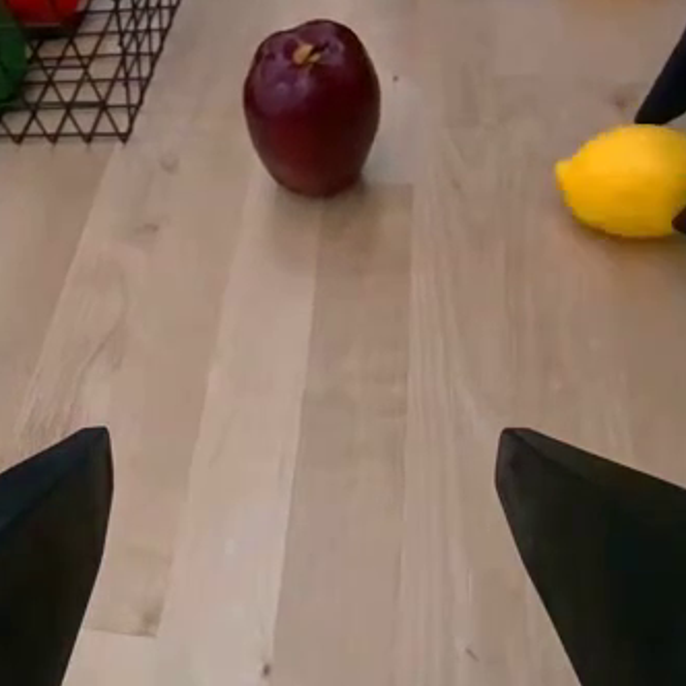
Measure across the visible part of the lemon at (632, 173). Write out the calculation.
Real size ≈ 5.6 cm
Edge pixels: (603, 132), (673, 230)
Apparent size = √((673 - 603)² + (230 - 132)²) = 120 px
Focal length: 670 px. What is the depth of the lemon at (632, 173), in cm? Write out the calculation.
Distance = focal length × real size / apparent size = 670 × 5.6 / 120 = 31.3 cm
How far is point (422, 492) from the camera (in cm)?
28.0
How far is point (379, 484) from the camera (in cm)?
28.5
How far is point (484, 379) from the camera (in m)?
0.30
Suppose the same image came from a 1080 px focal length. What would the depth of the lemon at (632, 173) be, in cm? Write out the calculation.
Distance = focal length × real size / apparent size = 1080 × 5.6 / 120 = 50.4 cm
